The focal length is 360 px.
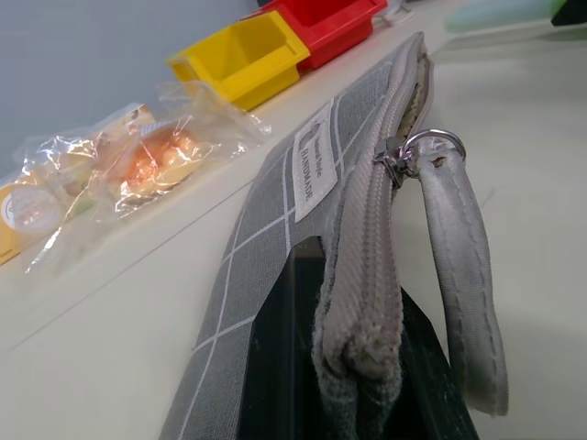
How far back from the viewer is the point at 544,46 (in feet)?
0.819

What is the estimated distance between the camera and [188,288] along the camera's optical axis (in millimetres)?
200

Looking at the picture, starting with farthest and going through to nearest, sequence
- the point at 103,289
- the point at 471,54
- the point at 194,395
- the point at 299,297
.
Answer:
the point at 471,54 → the point at 103,289 → the point at 194,395 → the point at 299,297

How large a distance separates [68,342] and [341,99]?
200 mm

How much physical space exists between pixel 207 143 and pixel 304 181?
0.220 m

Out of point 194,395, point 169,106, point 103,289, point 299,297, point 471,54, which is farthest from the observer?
point 169,106

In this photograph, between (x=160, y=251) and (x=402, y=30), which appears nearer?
(x=160, y=251)

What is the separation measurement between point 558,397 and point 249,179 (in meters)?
0.233

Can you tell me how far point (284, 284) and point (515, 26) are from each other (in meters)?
0.345

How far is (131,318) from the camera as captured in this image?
199mm

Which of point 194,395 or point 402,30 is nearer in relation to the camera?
point 194,395

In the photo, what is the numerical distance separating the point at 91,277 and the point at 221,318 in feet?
0.564

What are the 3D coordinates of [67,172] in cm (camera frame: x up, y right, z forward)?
(4.8, -22.8, 36.0)

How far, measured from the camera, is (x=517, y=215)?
0.458 ft

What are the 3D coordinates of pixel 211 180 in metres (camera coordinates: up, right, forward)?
(0.036, -0.072, 0.317)

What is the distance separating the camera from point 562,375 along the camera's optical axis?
9.4cm

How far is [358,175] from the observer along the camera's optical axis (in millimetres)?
77

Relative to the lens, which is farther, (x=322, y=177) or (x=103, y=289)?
(x=103, y=289)

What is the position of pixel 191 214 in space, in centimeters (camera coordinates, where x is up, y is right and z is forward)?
(0.5, -7.9, 27.8)

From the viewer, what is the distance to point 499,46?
281mm

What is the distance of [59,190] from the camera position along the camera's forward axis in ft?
1.170

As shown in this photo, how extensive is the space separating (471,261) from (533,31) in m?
0.300

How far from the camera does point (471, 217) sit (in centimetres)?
7.0
